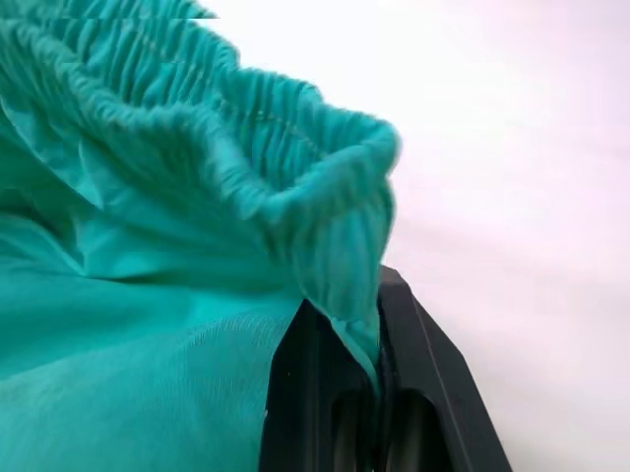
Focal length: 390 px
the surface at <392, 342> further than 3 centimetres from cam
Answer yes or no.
yes

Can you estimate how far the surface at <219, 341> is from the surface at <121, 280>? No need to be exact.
approx. 5 centimetres

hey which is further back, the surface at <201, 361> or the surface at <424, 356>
the surface at <201, 361>

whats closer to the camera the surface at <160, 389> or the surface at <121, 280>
the surface at <160, 389>

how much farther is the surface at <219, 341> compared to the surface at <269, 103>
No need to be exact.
approx. 2 centimetres

